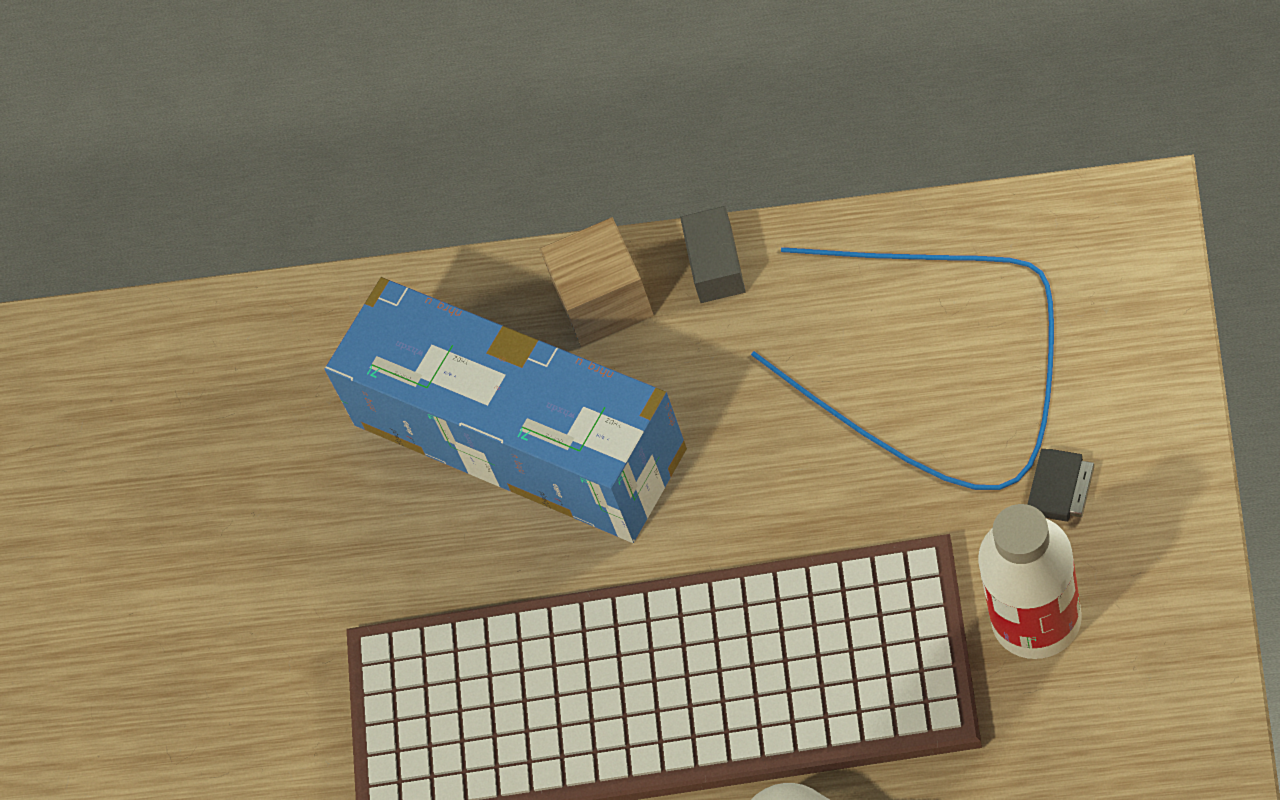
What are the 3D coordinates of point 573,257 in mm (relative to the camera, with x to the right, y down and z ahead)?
(-40, -86, 2107)

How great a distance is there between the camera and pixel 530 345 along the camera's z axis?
2052 mm

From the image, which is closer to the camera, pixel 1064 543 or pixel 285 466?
pixel 1064 543

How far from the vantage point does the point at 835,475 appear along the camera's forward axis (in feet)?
6.77

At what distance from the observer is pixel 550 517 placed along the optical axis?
6.834ft

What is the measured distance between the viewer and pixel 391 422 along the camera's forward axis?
2.09 meters

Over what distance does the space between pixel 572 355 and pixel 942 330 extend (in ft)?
0.74

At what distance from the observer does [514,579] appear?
2068mm

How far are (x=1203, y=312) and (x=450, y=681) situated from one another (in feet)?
1.62

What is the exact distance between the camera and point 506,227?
10.027 ft

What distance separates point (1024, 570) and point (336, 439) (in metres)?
0.46

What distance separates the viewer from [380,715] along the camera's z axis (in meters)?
2.02

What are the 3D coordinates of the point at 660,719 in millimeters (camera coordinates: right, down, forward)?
(12, 182, 1995)

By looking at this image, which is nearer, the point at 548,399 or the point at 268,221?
the point at 548,399

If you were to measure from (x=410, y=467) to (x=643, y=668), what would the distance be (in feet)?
0.69

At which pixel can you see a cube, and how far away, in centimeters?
(597, 281), 209.6 centimeters

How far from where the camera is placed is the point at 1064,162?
299.0 centimetres

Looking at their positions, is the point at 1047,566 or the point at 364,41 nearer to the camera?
the point at 1047,566
